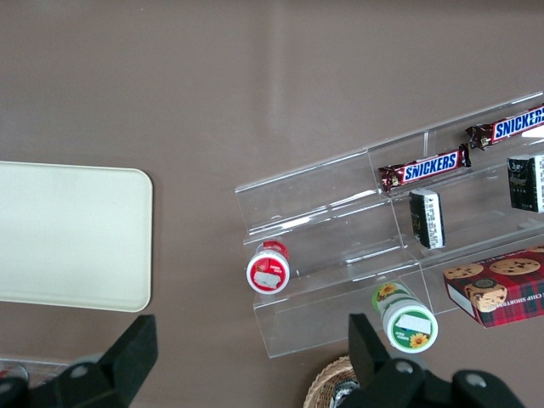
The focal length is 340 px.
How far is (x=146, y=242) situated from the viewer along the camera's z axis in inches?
23.66

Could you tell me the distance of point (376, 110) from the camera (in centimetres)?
55.4

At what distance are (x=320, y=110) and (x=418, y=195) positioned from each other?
0.22m

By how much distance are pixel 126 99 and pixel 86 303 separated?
1.235 feet

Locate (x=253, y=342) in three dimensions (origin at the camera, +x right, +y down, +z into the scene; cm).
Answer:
(-4.2, 25.3, 60.8)

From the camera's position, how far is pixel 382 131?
0.56m

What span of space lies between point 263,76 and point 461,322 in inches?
20.99

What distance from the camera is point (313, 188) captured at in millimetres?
571

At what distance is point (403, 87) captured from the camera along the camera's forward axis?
548 mm

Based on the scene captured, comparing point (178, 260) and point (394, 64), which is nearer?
point (394, 64)

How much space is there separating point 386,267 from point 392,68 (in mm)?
322

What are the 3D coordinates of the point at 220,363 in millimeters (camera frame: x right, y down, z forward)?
(-103, 296, 618)

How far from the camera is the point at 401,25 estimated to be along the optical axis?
539 millimetres

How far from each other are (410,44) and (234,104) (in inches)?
11.77

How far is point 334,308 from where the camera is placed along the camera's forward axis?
52.3 cm

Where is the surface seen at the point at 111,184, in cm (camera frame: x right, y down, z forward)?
(-29.2, -3.1, 59.7)

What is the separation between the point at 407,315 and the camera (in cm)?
34.1

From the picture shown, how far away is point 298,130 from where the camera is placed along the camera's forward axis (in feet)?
1.85

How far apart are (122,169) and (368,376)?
57.6 cm

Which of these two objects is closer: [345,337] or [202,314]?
[345,337]

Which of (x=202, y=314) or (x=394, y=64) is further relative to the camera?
(x=202, y=314)
